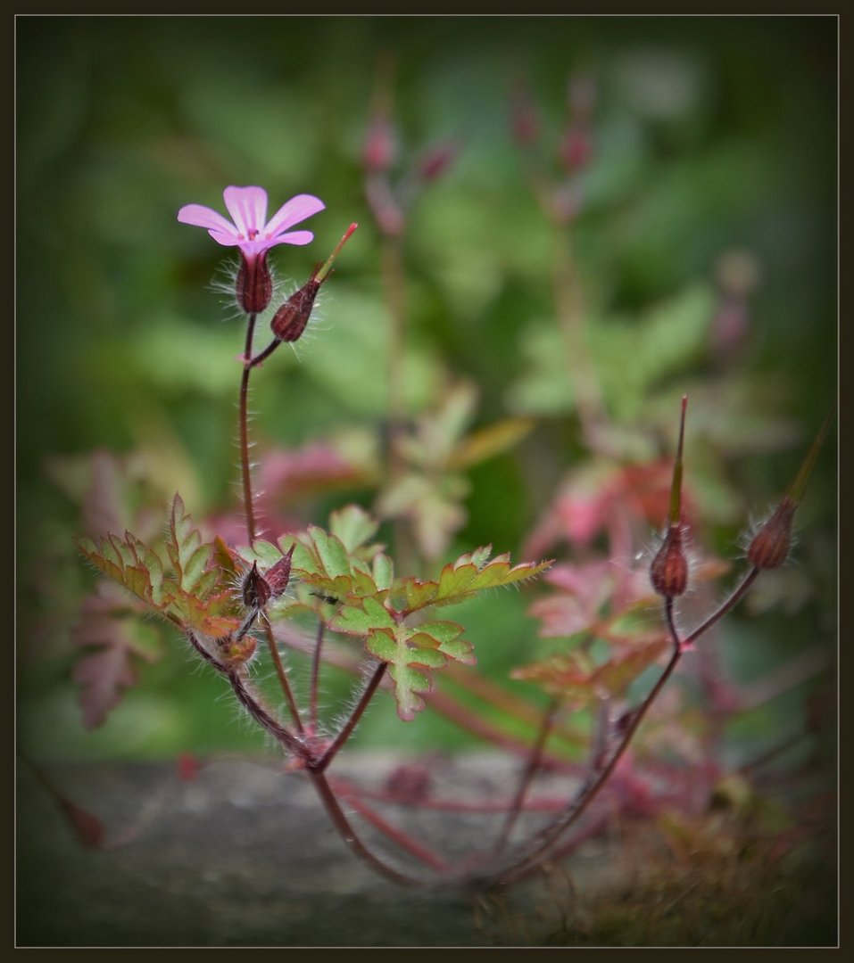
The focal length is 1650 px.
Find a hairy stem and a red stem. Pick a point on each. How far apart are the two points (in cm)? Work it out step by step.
Hairy stem: pixel (593, 777), depth: about 19.7 cm
Red stem: pixel (244, 432), depth: about 17.8 cm
Offset in the image plane: about 5.7 cm
Depth offset = 19.7 - 17.8 = 1.9 cm
Total distance = sqrt(offset in the image plane^2 + depth offset^2) = sqrt(5.7^2 + 1.9^2) = 6.0 cm
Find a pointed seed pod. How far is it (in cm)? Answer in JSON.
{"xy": [670, 565], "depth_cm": 17.6}
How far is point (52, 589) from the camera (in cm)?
22.4
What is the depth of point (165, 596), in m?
0.172
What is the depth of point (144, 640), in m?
0.210
